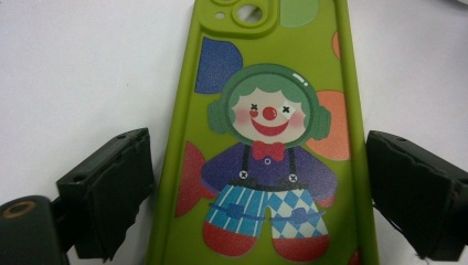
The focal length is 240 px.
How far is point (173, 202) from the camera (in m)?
0.078
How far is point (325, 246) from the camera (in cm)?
7.8
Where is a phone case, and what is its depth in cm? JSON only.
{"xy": [264, 201], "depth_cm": 7.8}
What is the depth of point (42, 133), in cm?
10.4
